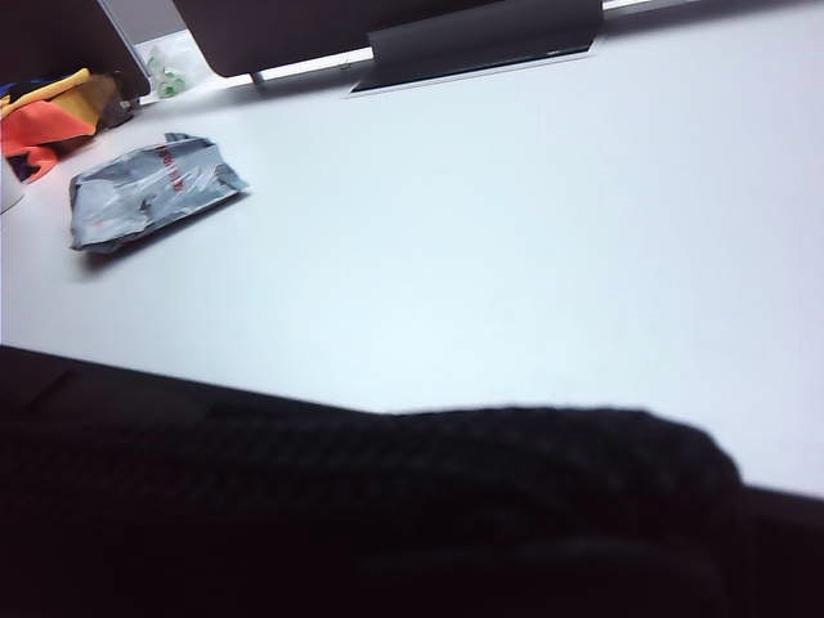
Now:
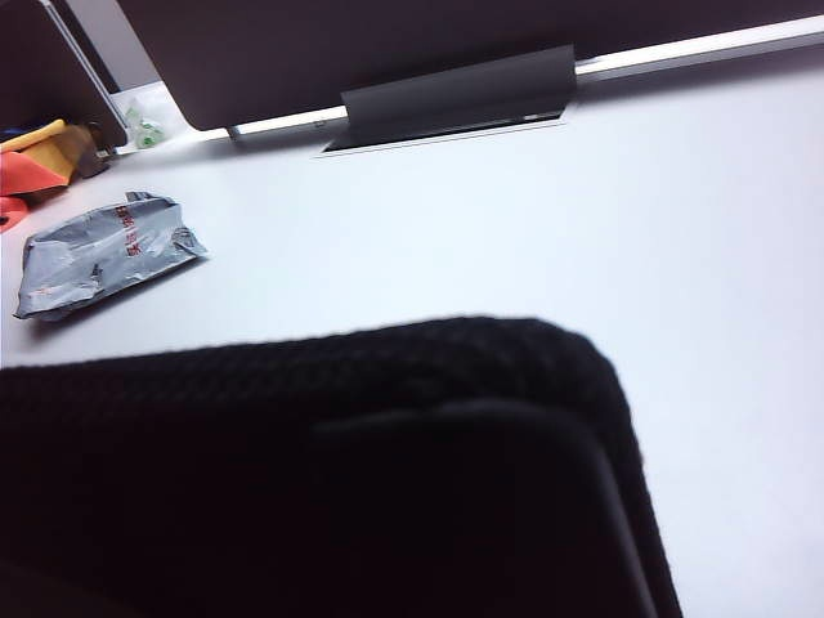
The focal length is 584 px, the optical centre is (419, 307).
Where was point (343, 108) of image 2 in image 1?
[368, 50]
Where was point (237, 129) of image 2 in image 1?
[261, 75]
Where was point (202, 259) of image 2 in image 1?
[245, 194]
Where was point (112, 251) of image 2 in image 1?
[158, 187]
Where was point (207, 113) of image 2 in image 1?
[230, 60]
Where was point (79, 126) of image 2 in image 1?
[104, 75]
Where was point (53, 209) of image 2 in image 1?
[83, 157]
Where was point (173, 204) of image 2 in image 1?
[210, 143]
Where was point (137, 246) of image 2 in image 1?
[181, 182]
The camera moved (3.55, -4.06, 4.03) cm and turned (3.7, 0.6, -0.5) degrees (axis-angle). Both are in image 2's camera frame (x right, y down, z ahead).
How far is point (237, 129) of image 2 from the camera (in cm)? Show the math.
In image 1: (261, 75)
Lens distortion: small
With the camera's turn undone = (261, 75) rotated by (-3.7, -0.6, 0.5) degrees = (260, 116)
Shift in x = 260 − 237 = 23 px
Pixels from centre = 260 − 419 = -159 px
Depth = (focal length × move right − pixels from centre × move ahead) ÷ shift = (584 × 3.55 − (-159) × 4.03) ÷ 23 = (2073.2 − (-640.77)) ÷ 23 = 2713.97 ÷ 23 = 118.0 cm
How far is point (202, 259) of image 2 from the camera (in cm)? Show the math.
In image 1: (245, 194)
Lens distortion: small
With the camera's turn undone = (245, 194) rotated by (-3.7, -0.6, 0.5) degrees = (241, 231)
Shift in x = 241 − 202 = 39 px
Pixels from centre = 241 − 419 = -178 px
Depth = (focal length × move right − pixels from centre × move ahead) ÷ shift = (584 × 3.55 − (-178) × 4.03) ÷ 39 = (2073.2 − (-717.34)) ÷ 39 = 2790.54 ÷ 39 = 71.6 cm
